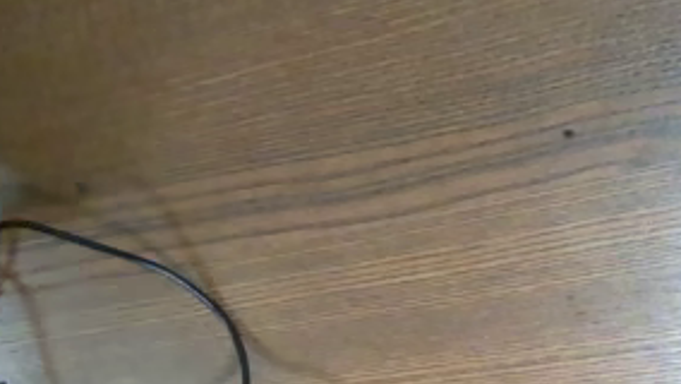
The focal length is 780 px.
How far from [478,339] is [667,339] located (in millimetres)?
70

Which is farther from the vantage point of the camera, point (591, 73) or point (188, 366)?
point (188, 366)

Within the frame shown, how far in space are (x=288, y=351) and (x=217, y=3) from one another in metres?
0.147

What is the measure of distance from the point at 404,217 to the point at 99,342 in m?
0.152

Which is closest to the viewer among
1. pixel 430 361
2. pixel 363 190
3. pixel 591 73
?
pixel 591 73

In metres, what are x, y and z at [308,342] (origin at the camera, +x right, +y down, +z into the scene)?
(-0.014, 0.063, 0.330)

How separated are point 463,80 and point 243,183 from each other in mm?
95

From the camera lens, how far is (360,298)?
0.318m

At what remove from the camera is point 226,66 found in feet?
0.966

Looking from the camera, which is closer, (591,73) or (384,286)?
(591,73)

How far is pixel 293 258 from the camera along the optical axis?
317mm

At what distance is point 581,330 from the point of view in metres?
0.306

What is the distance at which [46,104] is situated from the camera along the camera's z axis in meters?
0.313

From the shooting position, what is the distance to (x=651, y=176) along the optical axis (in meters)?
0.282

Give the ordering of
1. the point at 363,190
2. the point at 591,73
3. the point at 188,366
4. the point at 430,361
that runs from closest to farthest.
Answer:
the point at 591,73, the point at 363,190, the point at 430,361, the point at 188,366

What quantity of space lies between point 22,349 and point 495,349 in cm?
21.3

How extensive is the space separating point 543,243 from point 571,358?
0.050 meters

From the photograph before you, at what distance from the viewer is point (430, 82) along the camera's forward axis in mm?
284

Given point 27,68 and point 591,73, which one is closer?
point 591,73

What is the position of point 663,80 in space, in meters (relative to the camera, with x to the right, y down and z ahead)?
(0.110, -0.038, 0.270)

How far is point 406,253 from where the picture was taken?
0.308m

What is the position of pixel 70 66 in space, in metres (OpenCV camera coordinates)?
(-0.108, -0.050, 0.305)

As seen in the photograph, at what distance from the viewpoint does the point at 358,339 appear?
1.066 ft
